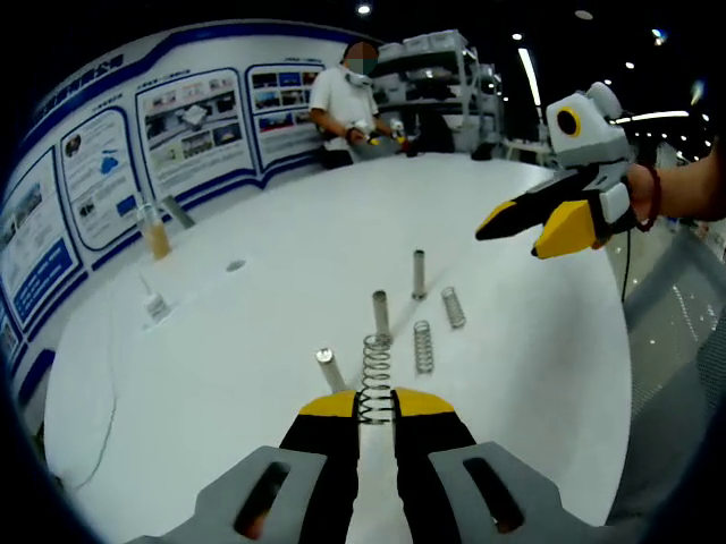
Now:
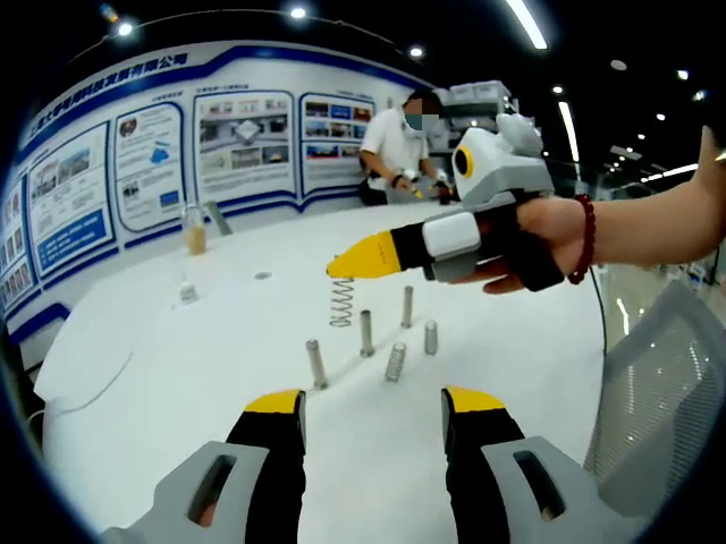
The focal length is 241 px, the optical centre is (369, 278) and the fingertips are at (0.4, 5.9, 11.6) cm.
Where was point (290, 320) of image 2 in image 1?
[281, 311]
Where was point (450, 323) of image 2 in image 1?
[469, 286]
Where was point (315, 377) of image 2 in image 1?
[334, 388]
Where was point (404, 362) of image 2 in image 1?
[432, 345]
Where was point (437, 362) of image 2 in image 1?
[467, 337]
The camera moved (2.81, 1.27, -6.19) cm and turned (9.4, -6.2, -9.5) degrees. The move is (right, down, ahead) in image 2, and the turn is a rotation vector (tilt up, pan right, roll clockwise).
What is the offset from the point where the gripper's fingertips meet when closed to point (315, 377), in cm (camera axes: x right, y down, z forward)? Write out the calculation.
Match in image 1: (334, 388)
Lens distortion: small
Without the rotation = (334, 388) rotated by (-9.4, 6.2, 9.5) degrees = (336, 432)
Shift in y = 432 − 377 = 55 px
Pixels from centre = 432 − 278 = 154 px
Depth = (focal length × move down − pixels from centre × move ahead) ÷ shift = (241 × 1.27 − 154 × (-6.19)) ÷ 55 = (306.07 − (-953.26)) ÷ 55 = 1259.33 ÷ 55 = 22.9 cm
Right of the camera ≈ -5.5 cm
Down from the camera ≈ 10.3 cm
From the fingertips = (right, down, depth) − fingertips = (-5.5, 10.3, 22.9) − (0.4, 5.9, 11.6) = (-5.9, 4.4, 11.3) cm
If I closed now, would that point be between the fingertips? no
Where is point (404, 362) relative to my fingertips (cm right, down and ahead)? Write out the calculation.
Match in image 1: (432, 345)
Lens distortion: small
Without the rotation = (432, 345) rotated by (-9.4, 6.2, 9.5) degrees = (449, 406)
Shift in x = 449 − 404 = 45 px
Pixels from centre = 449 − 369 = 80 px
Depth = (focal length × move right − pixels from centre × move ahead) ÷ shift = (241 × 2.81 − 80 × (-6.19)) ÷ 45 = (677.21 − (-495.2)) ÷ 45 = 1172.41 ÷ 45 = 26.1 cm
Right of the camera ≈ 4.0 cm
Down from the camera ≈ 9.5 cm
From the fingertips = (right, down, depth) − fingertips = (4.0, 9.5, 26.1) − (0.4, 5.9, 11.6) = (3.6, 3.6, 14.5) cm
If I closed now, would that point be between the fingertips? no
